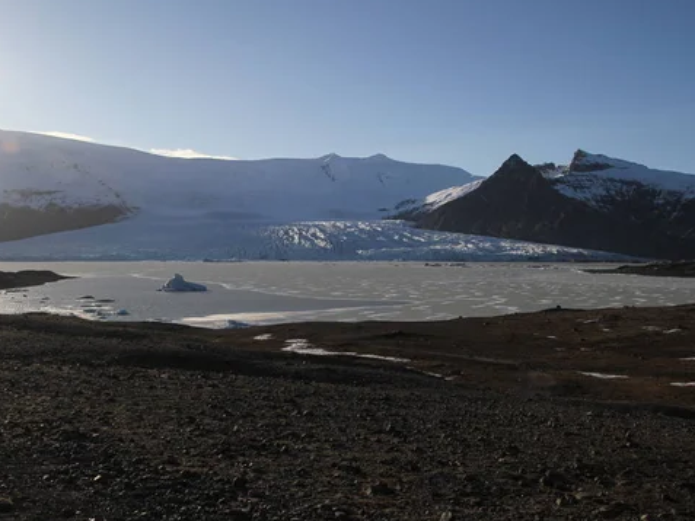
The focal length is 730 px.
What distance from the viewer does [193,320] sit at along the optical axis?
39.7m

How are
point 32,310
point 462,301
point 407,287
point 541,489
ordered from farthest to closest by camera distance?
point 407,287 → point 462,301 → point 32,310 → point 541,489

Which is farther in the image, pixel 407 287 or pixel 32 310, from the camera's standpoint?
pixel 407 287

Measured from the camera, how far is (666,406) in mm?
16576

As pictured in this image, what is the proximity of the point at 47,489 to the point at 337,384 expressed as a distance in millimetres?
10328

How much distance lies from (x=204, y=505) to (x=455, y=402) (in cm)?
903

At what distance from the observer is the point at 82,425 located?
9381mm

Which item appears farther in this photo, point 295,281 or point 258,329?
point 295,281

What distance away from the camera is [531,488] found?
7.95m

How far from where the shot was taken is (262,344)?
97.0 ft

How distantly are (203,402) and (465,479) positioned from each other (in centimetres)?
549

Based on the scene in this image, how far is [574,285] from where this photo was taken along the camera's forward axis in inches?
2705

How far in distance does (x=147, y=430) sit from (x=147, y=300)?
43560 mm

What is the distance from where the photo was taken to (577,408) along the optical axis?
1571 centimetres

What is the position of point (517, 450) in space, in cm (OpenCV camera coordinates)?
(229, 256, 977)

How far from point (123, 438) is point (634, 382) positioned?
1748cm

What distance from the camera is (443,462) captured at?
29.2 ft

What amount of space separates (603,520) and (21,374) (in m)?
10.8

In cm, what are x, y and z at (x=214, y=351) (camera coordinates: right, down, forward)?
(-385, 265, 2133)

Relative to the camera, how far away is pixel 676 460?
389 inches

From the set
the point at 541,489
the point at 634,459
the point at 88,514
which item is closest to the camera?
the point at 88,514

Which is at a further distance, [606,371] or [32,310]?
[32,310]

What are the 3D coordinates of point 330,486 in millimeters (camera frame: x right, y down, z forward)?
(-179, 2330, 7510)
